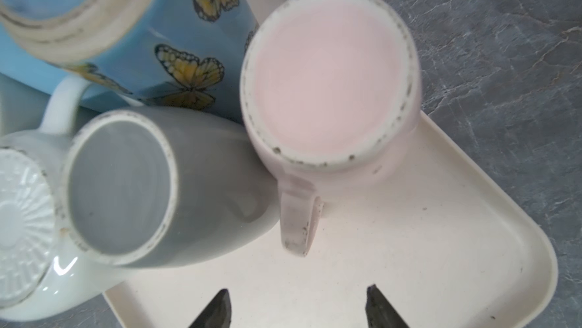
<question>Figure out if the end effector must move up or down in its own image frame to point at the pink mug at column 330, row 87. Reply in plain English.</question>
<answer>In the picture, up.</answer>
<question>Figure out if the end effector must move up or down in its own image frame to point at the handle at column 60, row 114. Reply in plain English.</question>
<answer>In the picture, up.</answer>
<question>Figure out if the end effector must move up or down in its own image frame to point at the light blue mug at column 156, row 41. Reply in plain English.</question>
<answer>In the picture, up.</answer>
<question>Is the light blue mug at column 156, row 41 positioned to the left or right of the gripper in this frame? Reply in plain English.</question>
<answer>Should be left.</answer>
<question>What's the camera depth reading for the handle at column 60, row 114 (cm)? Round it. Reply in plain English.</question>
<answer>12 cm, roughly.</answer>
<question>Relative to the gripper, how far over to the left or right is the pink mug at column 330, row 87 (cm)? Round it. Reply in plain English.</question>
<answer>Best guess: 1 cm to the right.</answer>
